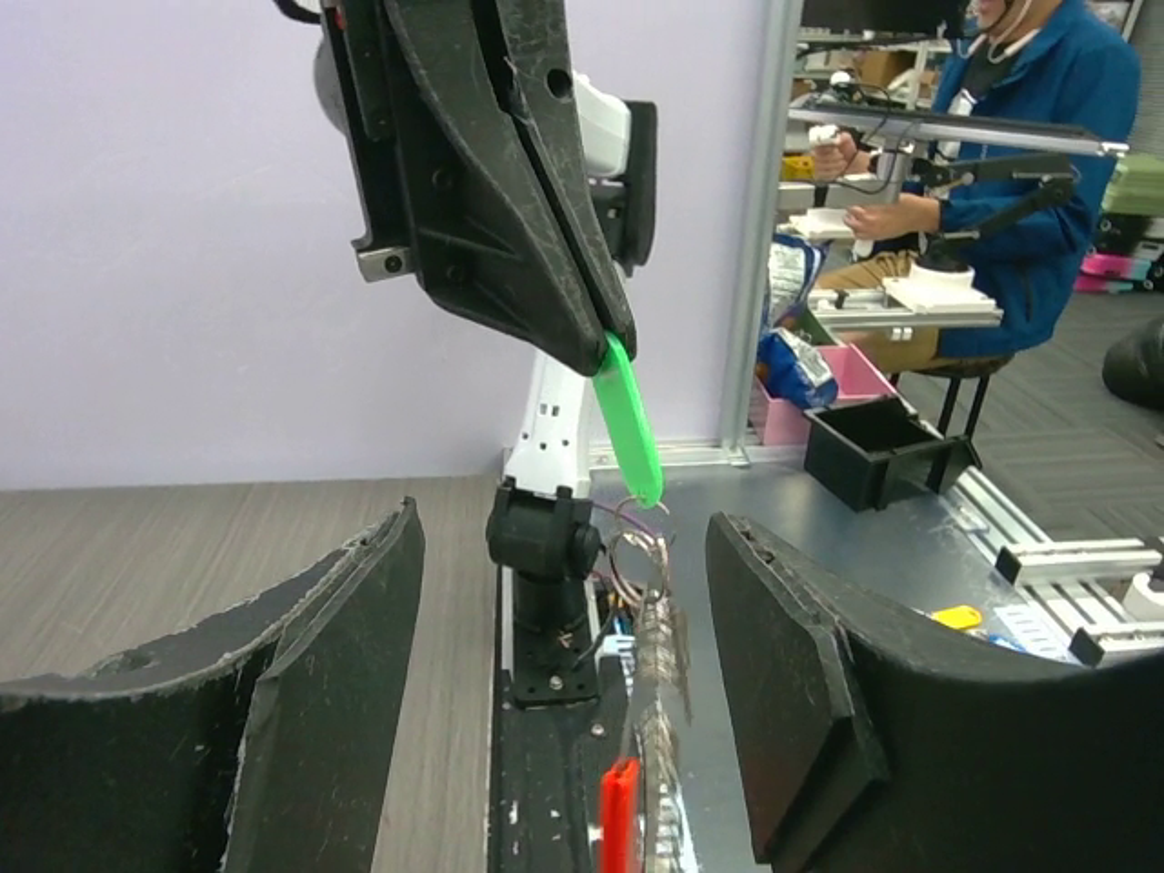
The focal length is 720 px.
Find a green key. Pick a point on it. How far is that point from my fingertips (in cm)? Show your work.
Where the fingertips would meet: at (567, 528), depth ≈ 14.9 cm
Green key: at (615, 386), depth ≈ 18.5 cm
Ahead = object depth - fingertip depth = 18.5 - 14.9 = 3.6 cm
Right of the fingertips ≈ 1.2 cm
Down from the fingertips ≈ -3.2 cm
Total distance = √(ahead² + right² + down²) = √(3.6² + 1.2² + (-3.2)²) = 5.0 cm
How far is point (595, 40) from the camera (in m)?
0.695
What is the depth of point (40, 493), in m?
0.830
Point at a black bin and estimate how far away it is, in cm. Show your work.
Position in the image: (875, 455)
Edge pixels: (806, 467), (967, 437)
Span in pixels = √((967 - 806)² + (467 - 437)²) = 164 px
Real span ≈ 17.9 cm
Depth = focal length · real span / span in pixels = 720 · 17.9 / 164 = 78.6 cm
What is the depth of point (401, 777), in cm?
51.8
